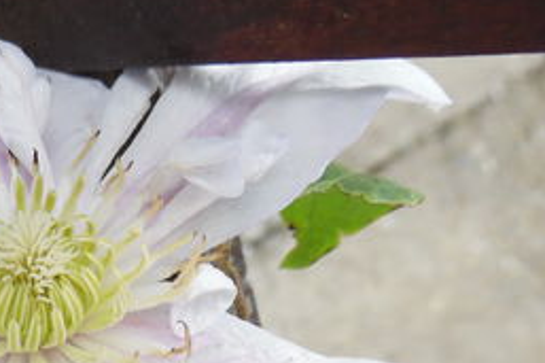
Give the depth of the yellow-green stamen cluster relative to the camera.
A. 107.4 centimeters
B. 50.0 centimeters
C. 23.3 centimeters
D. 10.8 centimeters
C. 23.3 centimeters
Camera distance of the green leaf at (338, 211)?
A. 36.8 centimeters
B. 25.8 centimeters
B. 25.8 centimeters
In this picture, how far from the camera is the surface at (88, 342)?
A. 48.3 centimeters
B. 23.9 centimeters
B. 23.9 centimeters
